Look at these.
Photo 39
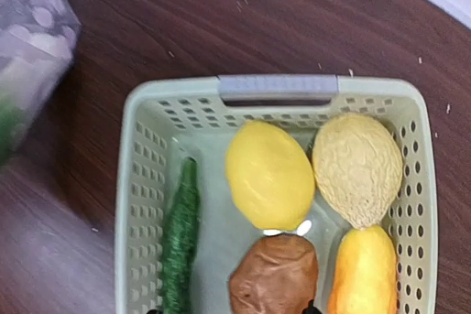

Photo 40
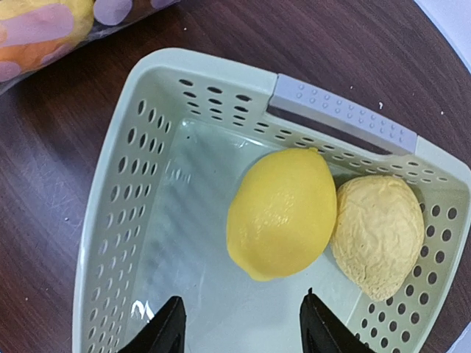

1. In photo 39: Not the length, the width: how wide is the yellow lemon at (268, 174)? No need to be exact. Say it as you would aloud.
six centimetres
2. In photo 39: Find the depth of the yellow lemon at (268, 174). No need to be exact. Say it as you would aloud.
twenty-one centimetres
